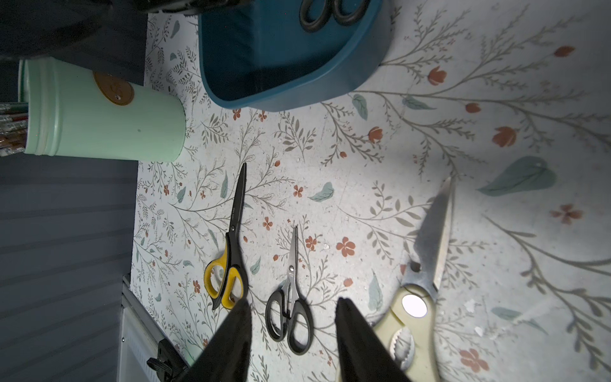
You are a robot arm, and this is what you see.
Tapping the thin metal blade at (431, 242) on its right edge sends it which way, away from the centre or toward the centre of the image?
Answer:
Toward the centre
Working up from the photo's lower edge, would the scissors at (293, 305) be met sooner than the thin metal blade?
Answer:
Yes
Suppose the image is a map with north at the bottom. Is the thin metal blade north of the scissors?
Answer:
No
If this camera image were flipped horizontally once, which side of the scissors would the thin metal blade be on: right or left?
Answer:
Left
